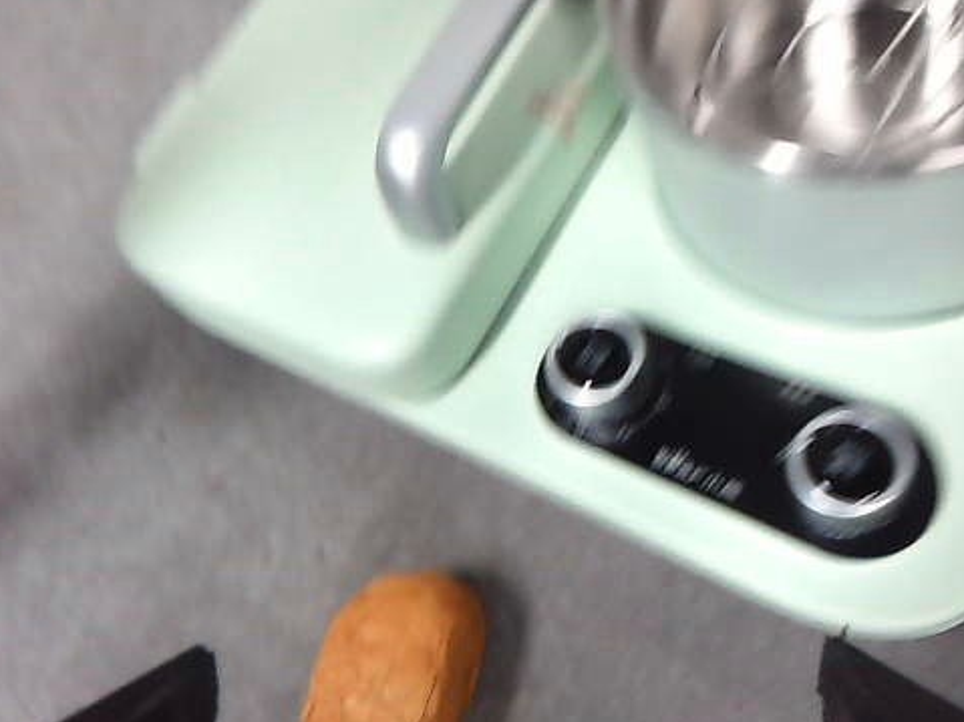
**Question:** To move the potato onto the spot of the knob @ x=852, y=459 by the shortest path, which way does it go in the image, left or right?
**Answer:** right

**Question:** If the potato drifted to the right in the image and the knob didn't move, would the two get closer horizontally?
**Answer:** yes

